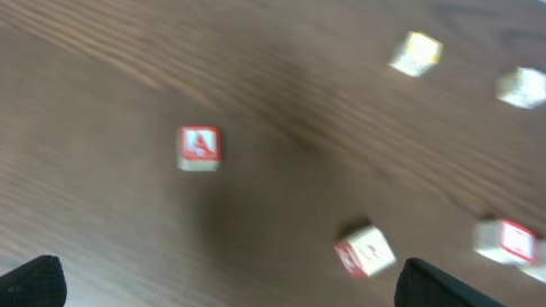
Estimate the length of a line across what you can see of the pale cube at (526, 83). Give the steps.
Actual size ≈ 4.6 cm
Opposite edges: (526, 68), (526, 108)
Size in pixels = 108 - 68 = 40 px
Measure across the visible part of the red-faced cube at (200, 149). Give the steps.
Actual size ≈ 3.4 cm
Opposite edges: (178, 149), (219, 149)
Size in pixels = 219 - 178 = 41 px
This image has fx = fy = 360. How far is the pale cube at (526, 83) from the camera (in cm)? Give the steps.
Depth = focal length · actual size / size in pixels = 360 · 4.6 / 40 = 41.4 cm
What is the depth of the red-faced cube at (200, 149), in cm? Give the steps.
Depth = focal length · actual size / size in pixels = 360 · 3.4 / 41 = 29.9 cm
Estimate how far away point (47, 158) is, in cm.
30.4
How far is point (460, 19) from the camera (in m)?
0.447
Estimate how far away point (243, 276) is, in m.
0.302
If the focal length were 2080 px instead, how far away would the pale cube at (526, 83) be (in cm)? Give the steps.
Depth = focal length · actual size / size in pixels = 2080 · 4.6 / 40 = 239.2 cm
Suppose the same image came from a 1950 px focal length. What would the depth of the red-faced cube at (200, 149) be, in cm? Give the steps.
Depth = focal length · actual size / size in pixels = 1950 · 3.4 / 41 = 161.7 cm
